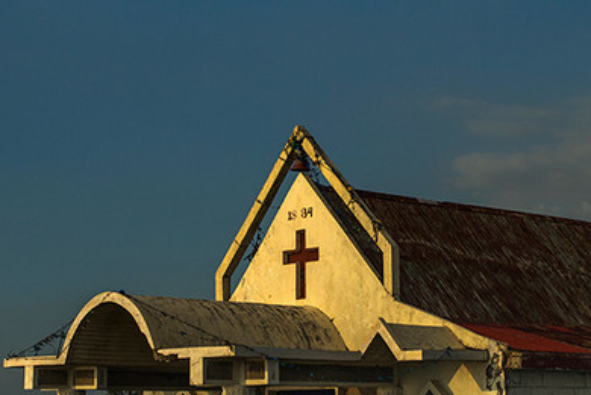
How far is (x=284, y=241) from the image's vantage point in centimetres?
3078

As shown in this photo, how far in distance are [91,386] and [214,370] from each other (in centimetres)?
576

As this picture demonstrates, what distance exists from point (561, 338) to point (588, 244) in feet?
31.1

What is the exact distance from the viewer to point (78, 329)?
27.4 m

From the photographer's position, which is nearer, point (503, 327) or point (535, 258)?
point (503, 327)

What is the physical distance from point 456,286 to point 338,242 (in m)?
3.62

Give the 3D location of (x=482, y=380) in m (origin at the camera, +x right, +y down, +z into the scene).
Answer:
(4.27, 4.20, 24.40)

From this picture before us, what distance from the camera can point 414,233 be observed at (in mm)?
30852

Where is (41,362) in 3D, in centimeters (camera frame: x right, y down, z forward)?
(-655, 430, 2849)

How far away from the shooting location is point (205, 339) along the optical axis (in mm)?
24391

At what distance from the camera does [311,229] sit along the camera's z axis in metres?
29.9

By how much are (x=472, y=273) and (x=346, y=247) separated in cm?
442

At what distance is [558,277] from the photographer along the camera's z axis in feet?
110

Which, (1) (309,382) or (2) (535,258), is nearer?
(1) (309,382)

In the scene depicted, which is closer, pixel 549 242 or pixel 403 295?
pixel 403 295

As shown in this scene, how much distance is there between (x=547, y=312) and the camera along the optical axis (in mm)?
31017

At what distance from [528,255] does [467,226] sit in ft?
7.47

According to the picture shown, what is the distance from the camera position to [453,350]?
2424 cm

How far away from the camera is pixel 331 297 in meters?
28.7

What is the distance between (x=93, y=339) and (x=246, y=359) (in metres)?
5.60

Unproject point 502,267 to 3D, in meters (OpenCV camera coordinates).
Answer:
(6.19, 2.09, 32.07)
